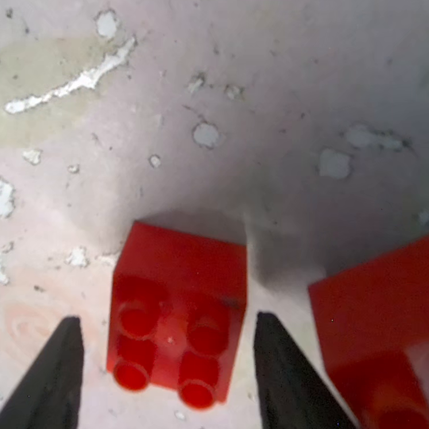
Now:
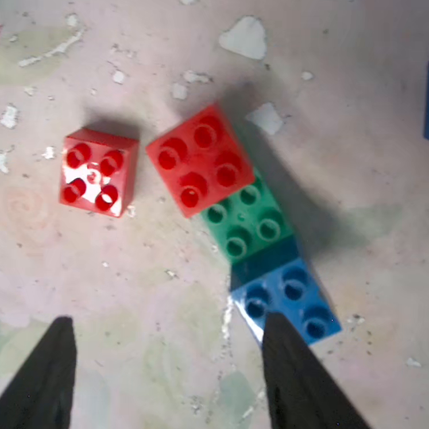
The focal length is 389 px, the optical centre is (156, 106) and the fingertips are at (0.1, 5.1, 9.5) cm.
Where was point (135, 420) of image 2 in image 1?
out of view
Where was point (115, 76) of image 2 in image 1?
[200, 134]
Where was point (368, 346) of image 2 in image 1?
out of view
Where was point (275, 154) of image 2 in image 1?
out of view
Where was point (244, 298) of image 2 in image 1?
out of view
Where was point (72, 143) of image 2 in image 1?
[130, 279]
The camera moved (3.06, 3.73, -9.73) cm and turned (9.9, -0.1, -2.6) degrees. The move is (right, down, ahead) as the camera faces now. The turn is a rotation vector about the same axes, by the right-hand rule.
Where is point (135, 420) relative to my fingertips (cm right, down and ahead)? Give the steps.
In image 1: out of view, so can't triangulate
Depth ~ 21.6 cm
Right of the camera ~ -1.2 cm
Down from the camera ~ 16.3 cm
From the fingertips = (right, down, depth) - fingertips = (-1.2, 16.3, 21.6) - (0.1, 5.1, 9.5) = (-1.3, 11.2, 12.1) cm
If I closed now, would that point be between the fingertips? no
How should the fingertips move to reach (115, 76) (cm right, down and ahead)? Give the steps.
In image 1: (200, 134)
Lens distortion: small
Corrected for the turn = (200, 134) rotated by (-9.9, 0.1, 2.6) degrees = (199, 205)
Parallax in y = 205 - 76 = 129 px
Pixels from centre = 205 - 106 = 99 px
Depth = (focal length * move down - pixels from centre * move ahead) / parallax = (389 * 3.73 - 99 * (-9.73)) / 129 = (1450.97 - (-963.27)) / 129 = 2414.24 / 129 = 18.7 cm
Right of the camera = (x - centre x) * depth / focal length = (115 - 156) * 18.7 / 389 = -2.0 cm
Down from the camera = (y - centre y) * depth / focal length = (76 - 106) * 18.7 / 389 = -1.4 cm
From the fingertips = (right, down, depth) - fingertips = (-2.0, -1.4, 18.7) - (0.1, 5.1, 9.5) = (-2.1, -6.5, 9.2) cm
If I closed now, would that point be between the fingertips? no
